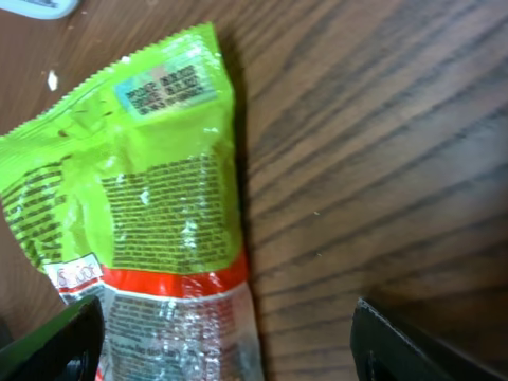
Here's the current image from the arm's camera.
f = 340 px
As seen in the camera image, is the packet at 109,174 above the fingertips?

Yes.

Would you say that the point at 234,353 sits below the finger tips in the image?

Yes.

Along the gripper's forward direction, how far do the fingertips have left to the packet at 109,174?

Roughly 5.5cm.

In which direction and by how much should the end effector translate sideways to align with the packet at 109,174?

4.7cm left.

